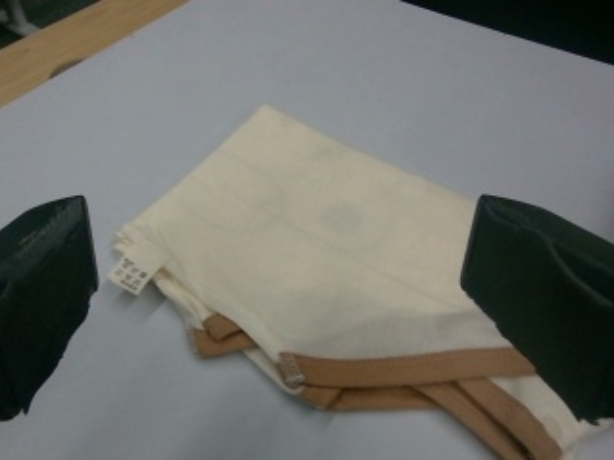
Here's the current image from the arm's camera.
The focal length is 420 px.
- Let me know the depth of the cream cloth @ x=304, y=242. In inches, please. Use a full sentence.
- The range from the camera to the cream cloth @ x=304, y=242 is 8.7 inches.
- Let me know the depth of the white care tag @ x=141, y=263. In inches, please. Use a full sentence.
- The range from the camera to the white care tag @ x=141, y=263 is 8.0 inches.
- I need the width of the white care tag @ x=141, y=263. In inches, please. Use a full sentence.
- The breadth of the white care tag @ x=141, y=263 is about 1.0 inches.
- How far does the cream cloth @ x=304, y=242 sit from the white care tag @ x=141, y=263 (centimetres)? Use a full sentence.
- The white care tag @ x=141, y=263 and the cream cloth @ x=304, y=242 sit about 8.5 centimetres from each other.
